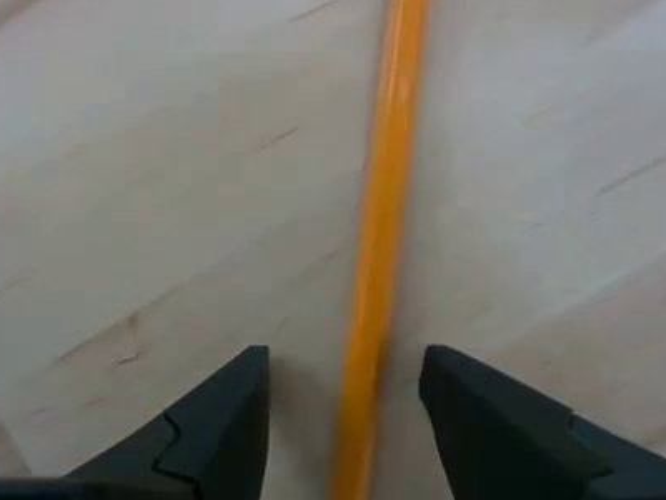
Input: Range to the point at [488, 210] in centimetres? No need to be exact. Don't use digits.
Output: Eleven centimetres
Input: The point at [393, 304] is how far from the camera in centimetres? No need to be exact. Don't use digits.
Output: Eleven centimetres
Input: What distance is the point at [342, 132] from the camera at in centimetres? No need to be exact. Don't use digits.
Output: Eleven centimetres
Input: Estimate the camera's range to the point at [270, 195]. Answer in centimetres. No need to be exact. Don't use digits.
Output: Eleven centimetres
